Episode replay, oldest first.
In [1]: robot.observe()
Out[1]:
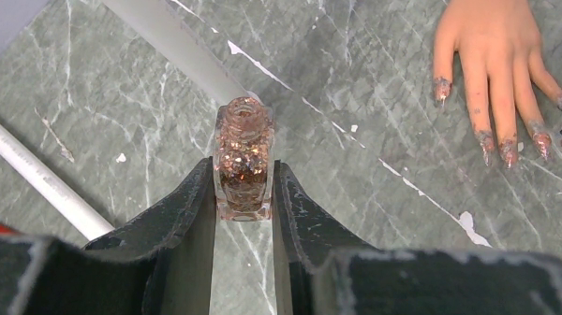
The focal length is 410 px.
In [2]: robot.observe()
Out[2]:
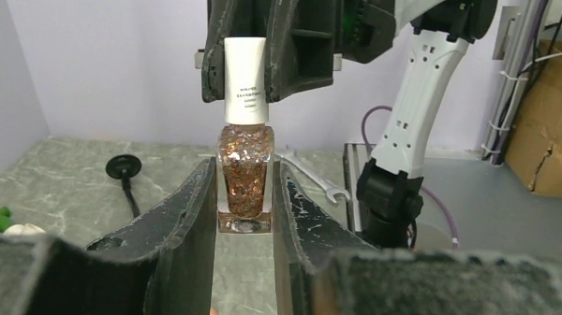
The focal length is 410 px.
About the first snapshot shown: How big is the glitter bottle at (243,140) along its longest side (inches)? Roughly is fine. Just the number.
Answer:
2
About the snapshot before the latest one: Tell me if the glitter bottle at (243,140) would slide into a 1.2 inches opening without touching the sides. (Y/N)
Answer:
Y
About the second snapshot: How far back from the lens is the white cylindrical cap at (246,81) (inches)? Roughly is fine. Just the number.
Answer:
5
